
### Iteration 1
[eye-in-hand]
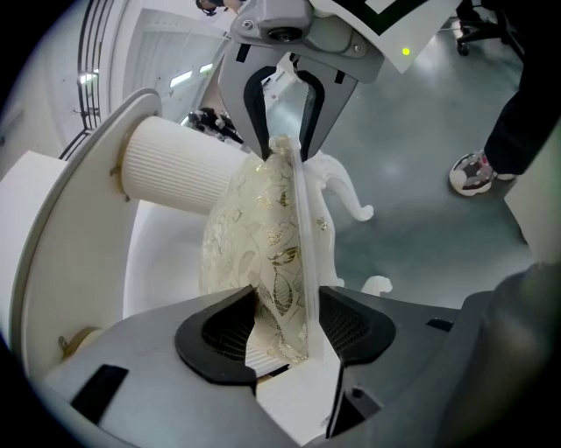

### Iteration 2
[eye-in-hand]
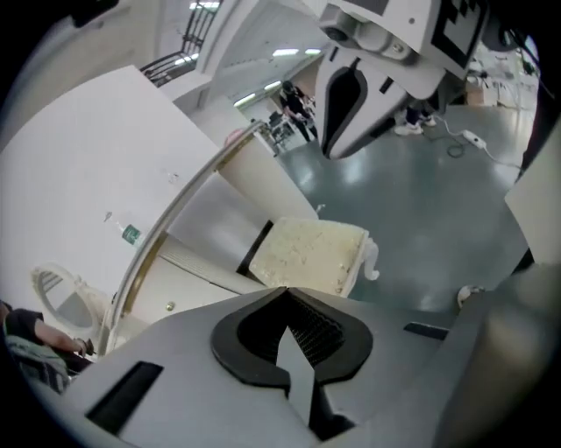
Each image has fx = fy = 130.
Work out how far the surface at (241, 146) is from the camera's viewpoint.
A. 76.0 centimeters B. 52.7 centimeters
B. 52.7 centimeters
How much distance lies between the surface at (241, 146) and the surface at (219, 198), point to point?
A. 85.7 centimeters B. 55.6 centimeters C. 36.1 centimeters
B. 55.6 centimeters
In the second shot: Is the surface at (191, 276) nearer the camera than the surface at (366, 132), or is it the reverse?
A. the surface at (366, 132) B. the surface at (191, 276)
A. the surface at (366, 132)
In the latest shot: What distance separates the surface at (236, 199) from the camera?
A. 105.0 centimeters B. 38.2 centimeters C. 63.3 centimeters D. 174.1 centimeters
A. 105.0 centimeters
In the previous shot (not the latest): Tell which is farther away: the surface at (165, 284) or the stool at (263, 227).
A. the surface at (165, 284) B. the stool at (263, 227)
A. the surface at (165, 284)
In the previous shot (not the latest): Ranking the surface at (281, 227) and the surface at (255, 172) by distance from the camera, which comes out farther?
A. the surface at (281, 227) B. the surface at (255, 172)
B. the surface at (255, 172)
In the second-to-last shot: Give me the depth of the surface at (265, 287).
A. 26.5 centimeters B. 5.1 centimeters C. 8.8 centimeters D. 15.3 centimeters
C. 8.8 centimeters
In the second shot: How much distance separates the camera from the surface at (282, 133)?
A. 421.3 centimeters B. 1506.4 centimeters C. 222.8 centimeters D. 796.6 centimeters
A. 421.3 centimeters
